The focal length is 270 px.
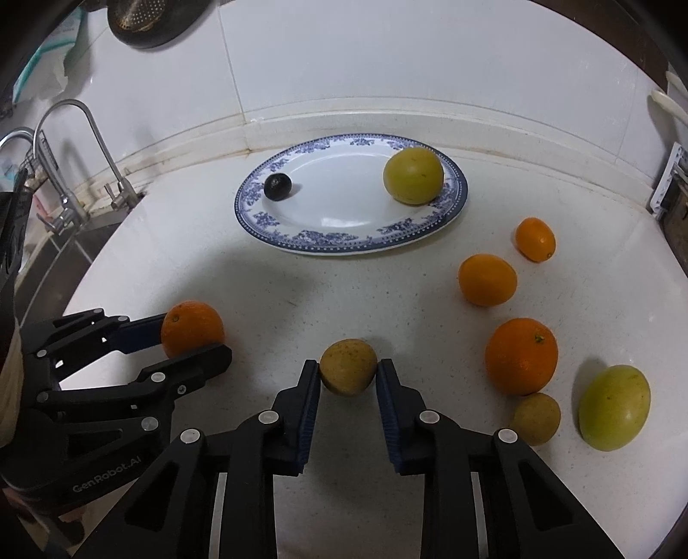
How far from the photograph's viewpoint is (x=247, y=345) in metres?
0.150

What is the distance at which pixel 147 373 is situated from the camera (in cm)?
8.7

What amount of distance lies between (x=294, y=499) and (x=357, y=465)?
3.6 cm

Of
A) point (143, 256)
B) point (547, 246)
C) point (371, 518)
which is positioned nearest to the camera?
point (371, 518)

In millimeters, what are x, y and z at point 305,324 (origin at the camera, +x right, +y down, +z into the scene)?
(-25, 17, 155)

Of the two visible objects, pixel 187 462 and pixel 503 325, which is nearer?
pixel 187 462

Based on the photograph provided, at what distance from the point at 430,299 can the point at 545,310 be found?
0.086 metres

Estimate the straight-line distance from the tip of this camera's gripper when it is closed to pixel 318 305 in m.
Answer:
0.049

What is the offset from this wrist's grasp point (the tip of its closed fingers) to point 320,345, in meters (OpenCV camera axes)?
(-0.017, -0.008, 0.017)

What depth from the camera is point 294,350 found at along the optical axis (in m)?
0.146

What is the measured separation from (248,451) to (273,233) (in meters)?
0.160

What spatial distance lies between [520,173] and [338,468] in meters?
0.348

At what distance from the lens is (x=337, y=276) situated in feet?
0.574

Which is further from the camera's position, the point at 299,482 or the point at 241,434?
the point at 299,482

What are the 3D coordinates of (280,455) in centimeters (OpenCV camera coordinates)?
(-2.0, 4.6, 6.5)

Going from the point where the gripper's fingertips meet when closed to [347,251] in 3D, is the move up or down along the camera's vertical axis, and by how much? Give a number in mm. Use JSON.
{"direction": "up", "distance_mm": 65}

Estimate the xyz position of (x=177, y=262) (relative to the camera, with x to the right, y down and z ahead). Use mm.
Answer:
(-154, -30, 202)

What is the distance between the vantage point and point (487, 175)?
0.245 meters

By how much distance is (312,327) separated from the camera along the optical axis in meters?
0.154

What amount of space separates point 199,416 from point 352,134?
13.14 inches

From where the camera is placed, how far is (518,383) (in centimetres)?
10.2

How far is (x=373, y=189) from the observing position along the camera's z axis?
0.228 meters

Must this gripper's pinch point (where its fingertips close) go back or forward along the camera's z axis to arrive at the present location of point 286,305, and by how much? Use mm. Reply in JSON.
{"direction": "forward", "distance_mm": 35}

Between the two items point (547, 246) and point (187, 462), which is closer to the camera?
point (187, 462)

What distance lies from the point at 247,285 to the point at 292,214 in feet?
0.251

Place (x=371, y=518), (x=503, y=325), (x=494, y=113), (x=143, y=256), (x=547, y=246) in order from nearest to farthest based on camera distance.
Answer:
(x=371, y=518), (x=503, y=325), (x=547, y=246), (x=143, y=256), (x=494, y=113)

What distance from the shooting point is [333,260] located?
18.3 cm
